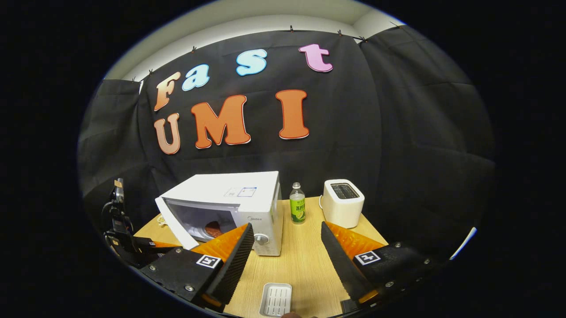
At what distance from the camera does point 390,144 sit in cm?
64.5

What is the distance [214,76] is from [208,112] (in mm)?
260

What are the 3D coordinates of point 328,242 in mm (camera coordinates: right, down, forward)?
(43, 87, 110)

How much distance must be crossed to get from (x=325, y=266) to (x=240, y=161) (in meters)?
0.669

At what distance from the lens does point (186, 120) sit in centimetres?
64.7

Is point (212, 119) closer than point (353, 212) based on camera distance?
No

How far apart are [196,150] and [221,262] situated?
2.635ft

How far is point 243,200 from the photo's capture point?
1.139 feet

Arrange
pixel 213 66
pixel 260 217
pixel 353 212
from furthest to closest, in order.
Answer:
pixel 213 66
pixel 353 212
pixel 260 217

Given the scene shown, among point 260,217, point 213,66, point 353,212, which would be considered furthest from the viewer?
point 213,66

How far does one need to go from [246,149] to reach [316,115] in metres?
0.416

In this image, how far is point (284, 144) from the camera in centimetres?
71.8

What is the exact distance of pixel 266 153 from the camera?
28.64 inches

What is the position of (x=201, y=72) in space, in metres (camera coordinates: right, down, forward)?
(-0.496, -0.615, 0.568)

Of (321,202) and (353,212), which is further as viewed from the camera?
(321,202)

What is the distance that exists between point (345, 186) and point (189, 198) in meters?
0.579

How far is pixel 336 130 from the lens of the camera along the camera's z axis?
70.1 cm

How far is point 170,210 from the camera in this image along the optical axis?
35.5cm

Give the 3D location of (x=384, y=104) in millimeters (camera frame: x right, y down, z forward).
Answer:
(603, -397, 619)

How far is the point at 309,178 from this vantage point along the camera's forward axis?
2.513ft

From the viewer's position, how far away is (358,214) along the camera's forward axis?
43.6cm

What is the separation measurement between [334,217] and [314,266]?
219 millimetres

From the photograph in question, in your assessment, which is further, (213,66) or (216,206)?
(213,66)
